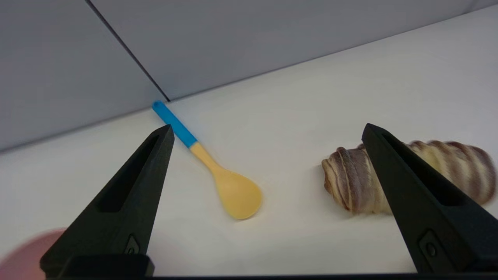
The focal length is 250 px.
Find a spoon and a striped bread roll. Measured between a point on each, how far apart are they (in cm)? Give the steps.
Spoon: at (239, 193), depth ≈ 28.0 cm
Striped bread roll: at (459, 160), depth ≈ 23.1 cm
Gap in the image plane ≈ 21.1 cm
Depth gap = 28.0 - 23.1 = 4.9 cm
Total distance = √(gap in the image plane² + depth gap²) = √(21.1² + 4.9²) = 21.7 cm
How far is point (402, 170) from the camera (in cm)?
8.9
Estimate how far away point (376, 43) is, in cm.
34.1
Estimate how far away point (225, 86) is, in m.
0.338
